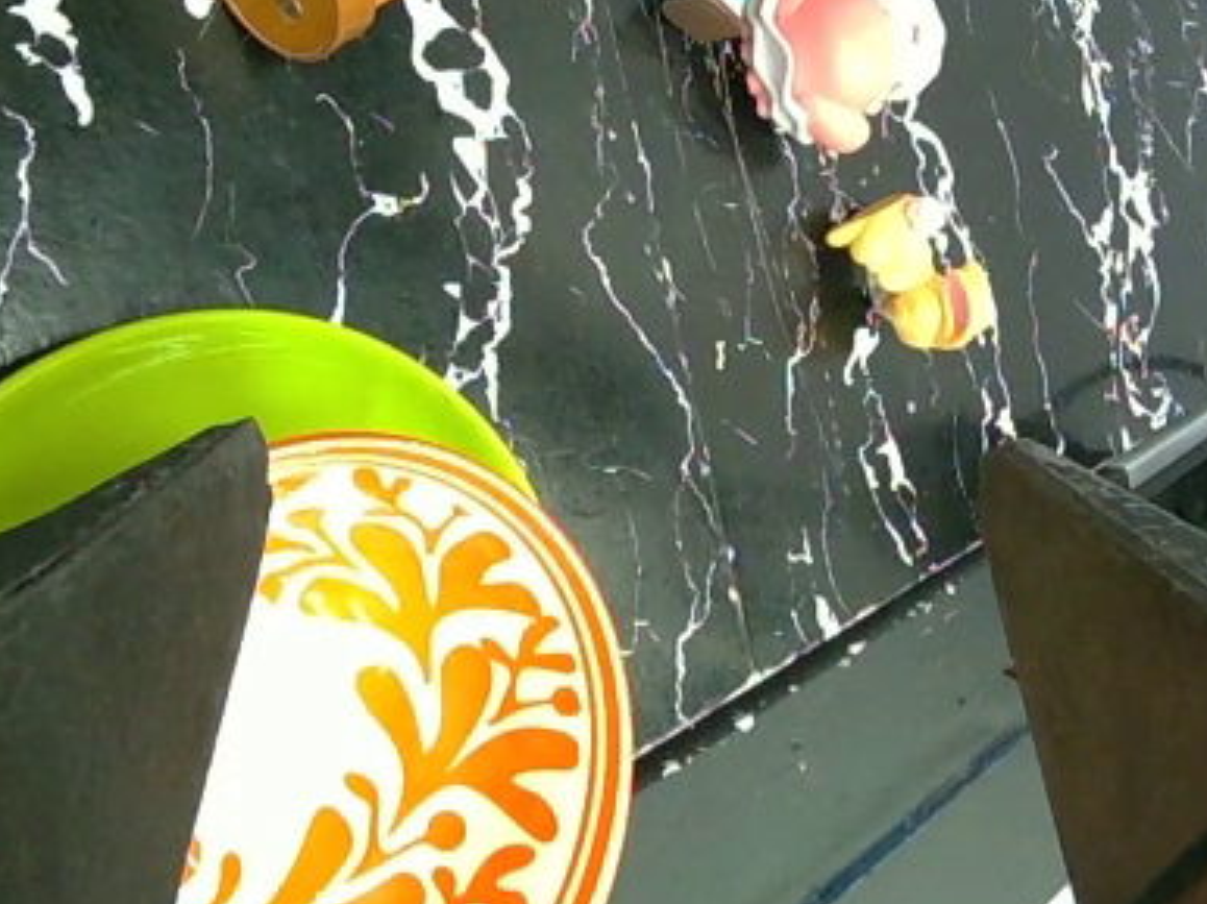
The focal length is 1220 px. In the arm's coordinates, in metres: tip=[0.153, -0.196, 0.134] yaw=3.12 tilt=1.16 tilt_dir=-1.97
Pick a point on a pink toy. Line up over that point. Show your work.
Pink toy: pixel (839, 48)
Where the gripper would land: (359, 466)
Error right in the picture ~ 0.154 m
Error up in the picture ~ 0.119 m
Picture right, in the arm's axes = (cos(yaw), sin(yaw)) = (cos(3.12), sin(3.12)) = (-1.000, 0.022)
Picture up, in the arm's axes = (-sin(yaw), cos(yaw)) = (-0.022, -1.000)
Move = error right * picture right + error up * picture up = 0.154 * (-1.000, 0.022) + 0.119 * (-0.022, -1.000) = (-0.157, -0.116) m
Goal = tip + move = (0.153, -0.196) + (-0.157, -0.116) = (-0.004, -0.312) m
Length of the move = sqrt((-0.157)**2 + (-0.116)**2) = 0.195 m
Lined up before moving (within 0.02 m)? 0.195 >= 0.02, so no
